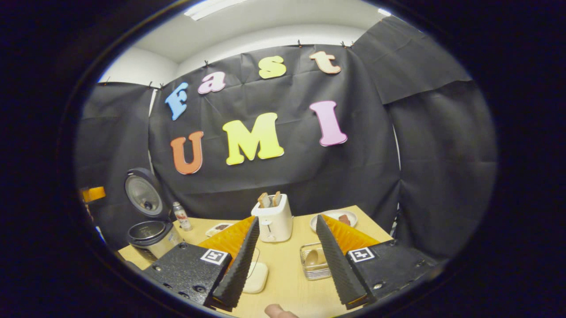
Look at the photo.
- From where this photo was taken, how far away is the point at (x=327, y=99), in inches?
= 29.6
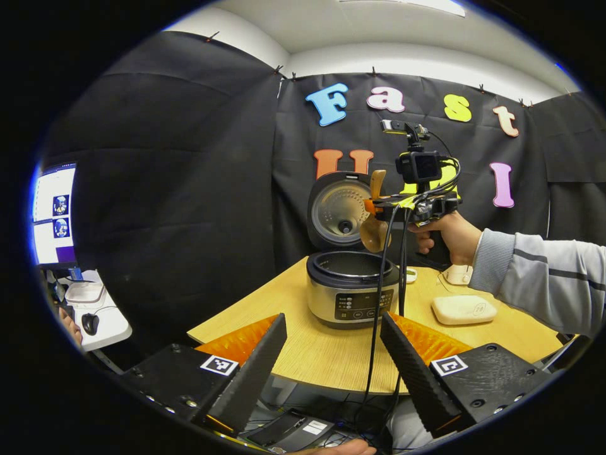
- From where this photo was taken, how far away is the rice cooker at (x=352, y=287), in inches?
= 14.0
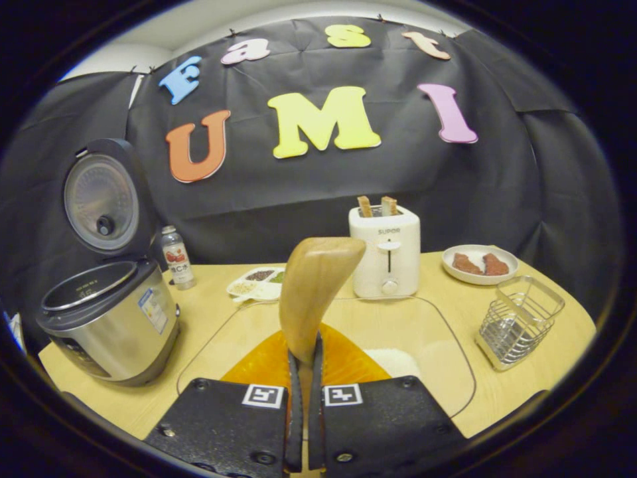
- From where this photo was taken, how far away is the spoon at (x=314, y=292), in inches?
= 3.5
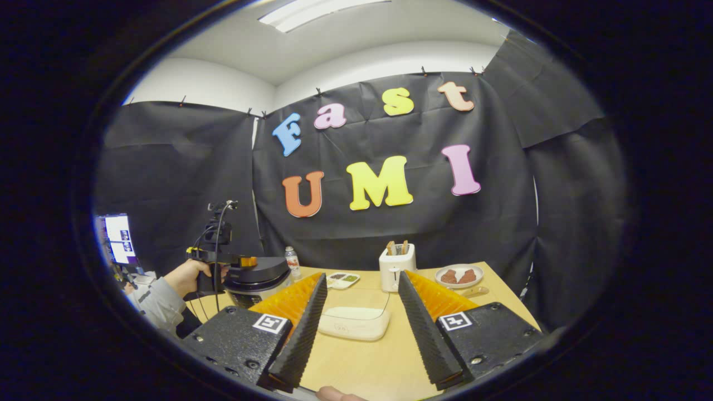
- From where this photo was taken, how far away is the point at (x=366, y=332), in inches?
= 12.4
